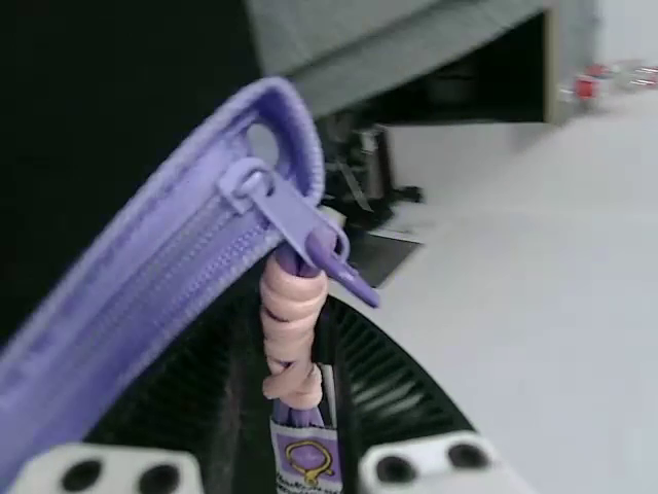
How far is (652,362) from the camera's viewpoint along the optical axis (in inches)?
23.54

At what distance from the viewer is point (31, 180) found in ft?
0.804

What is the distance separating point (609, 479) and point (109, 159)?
596mm

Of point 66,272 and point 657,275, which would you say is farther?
point 657,275

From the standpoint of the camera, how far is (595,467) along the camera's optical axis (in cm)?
53.1

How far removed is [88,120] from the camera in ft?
0.875

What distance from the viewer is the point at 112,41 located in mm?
272

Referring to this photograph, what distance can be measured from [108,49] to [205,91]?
2.71 inches

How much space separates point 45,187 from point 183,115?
10.0 cm

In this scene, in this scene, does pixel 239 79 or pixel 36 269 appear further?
pixel 239 79

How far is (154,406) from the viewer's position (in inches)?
3.42

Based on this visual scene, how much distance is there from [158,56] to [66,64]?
59mm

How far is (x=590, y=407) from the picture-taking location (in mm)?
585

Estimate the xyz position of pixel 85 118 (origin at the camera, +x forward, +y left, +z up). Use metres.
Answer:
(0.265, 0.134, 0.069)

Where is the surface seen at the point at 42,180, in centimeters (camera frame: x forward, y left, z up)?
(24.9, 14.9, 3.2)

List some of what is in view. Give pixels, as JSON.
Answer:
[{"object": "zipper cord", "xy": [287, 330]}, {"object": "pouch", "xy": [154, 268]}]

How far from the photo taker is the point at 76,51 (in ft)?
0.845

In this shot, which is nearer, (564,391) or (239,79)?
(239,79)
